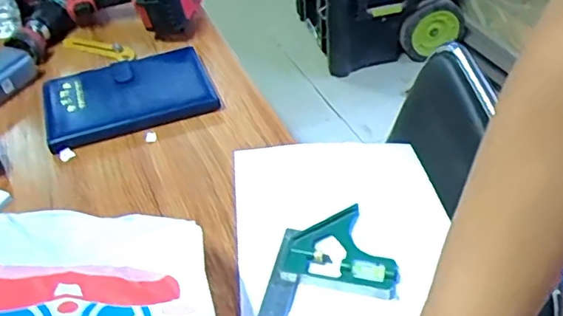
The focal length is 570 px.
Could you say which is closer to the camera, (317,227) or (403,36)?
(317,227)

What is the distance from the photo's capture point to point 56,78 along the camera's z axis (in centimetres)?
76.0

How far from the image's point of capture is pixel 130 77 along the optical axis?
0.73 meters

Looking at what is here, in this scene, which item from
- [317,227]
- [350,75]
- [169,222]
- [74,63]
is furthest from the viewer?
[350,75]

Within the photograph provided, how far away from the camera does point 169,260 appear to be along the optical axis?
0.44m

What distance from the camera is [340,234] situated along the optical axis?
551 millimetres

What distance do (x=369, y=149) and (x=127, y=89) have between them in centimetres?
31.1

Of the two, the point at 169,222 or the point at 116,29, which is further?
the point at 116,29

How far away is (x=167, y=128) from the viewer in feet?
2.29

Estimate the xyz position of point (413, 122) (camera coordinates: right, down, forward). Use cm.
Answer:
(15.6, -4.1, 67.1)

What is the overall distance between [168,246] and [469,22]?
1810 millimetres

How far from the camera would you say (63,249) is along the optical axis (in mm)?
440

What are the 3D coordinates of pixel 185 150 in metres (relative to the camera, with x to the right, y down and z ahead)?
(-0.111, -0.008, 0.662)

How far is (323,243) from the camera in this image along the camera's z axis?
55.3cm

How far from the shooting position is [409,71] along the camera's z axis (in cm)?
191.9

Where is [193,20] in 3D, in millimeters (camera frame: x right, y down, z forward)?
(-131, -205, 848)

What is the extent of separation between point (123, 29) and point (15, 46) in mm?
167

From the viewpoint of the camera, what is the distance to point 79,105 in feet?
2.31

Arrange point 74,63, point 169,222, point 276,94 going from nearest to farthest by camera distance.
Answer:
point 169,222 < point 74,63 < point 276,94

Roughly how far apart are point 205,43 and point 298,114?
34.80 inches

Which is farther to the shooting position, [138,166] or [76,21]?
[76,21]

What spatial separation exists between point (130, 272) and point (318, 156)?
303mm

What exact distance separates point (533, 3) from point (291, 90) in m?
1.01
